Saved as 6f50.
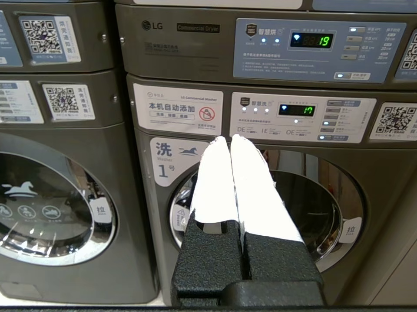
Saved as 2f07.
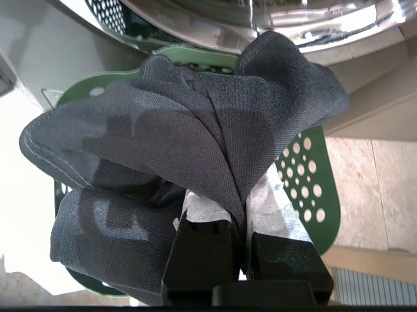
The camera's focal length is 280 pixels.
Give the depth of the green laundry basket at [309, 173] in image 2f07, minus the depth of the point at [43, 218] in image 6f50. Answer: -38.6 cm.
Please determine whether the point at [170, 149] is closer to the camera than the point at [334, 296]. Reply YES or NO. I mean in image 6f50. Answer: YES.
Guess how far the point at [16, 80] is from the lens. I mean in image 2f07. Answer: 46.8 cm.
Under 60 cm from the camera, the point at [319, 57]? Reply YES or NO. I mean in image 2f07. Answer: YES.
